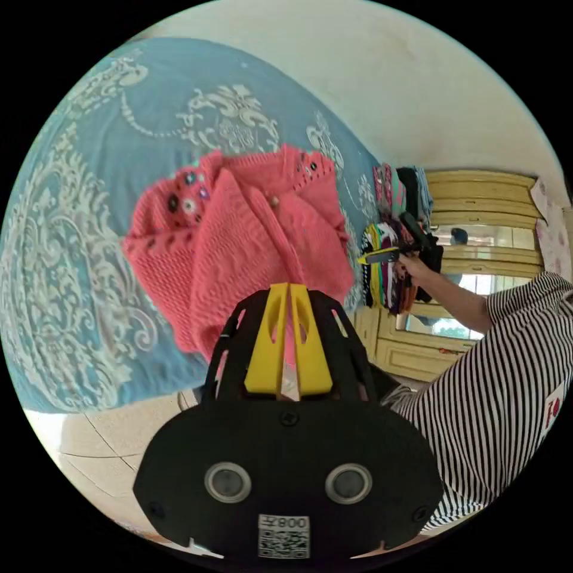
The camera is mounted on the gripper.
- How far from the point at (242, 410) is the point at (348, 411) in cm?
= 3.7
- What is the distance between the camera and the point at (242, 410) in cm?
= 4.8
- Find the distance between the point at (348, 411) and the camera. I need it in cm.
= 4.7
